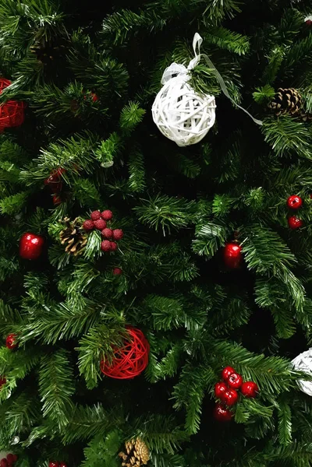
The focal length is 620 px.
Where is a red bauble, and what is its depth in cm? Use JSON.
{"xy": [129, 356], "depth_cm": 80.7}
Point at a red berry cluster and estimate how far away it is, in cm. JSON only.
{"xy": [231, 392], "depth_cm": 78.3}
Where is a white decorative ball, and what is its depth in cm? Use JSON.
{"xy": [183, 111], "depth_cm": 75.3}
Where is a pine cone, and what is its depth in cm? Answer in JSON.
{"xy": [73, 237], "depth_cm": 80.6}
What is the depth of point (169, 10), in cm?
77.3
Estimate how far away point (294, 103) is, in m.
0.825
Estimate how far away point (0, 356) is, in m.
0.813
